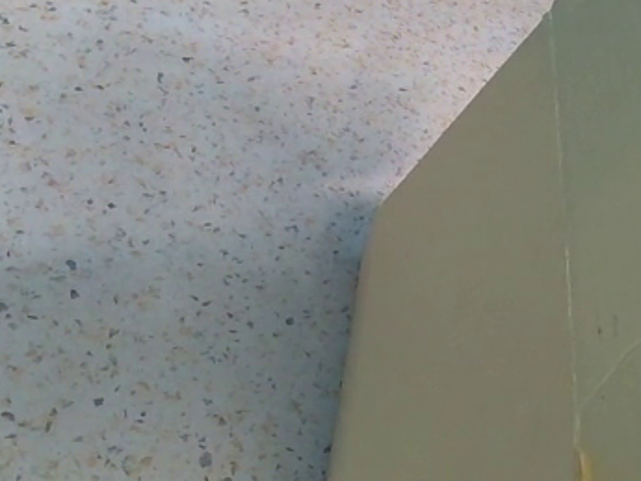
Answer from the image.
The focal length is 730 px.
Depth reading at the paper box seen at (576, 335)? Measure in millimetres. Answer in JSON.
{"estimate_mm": 142}
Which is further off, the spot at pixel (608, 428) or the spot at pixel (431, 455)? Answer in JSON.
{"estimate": "spot at pixel (431, 455)"}
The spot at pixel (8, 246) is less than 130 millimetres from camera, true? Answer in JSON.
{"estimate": false}
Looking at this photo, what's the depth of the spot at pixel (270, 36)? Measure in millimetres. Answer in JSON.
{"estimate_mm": 372}
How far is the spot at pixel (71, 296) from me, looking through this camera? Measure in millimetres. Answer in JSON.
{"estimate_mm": 262}
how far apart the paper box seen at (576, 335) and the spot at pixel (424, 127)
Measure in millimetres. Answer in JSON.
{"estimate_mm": 244}
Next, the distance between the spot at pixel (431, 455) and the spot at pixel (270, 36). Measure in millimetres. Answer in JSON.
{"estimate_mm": 253}
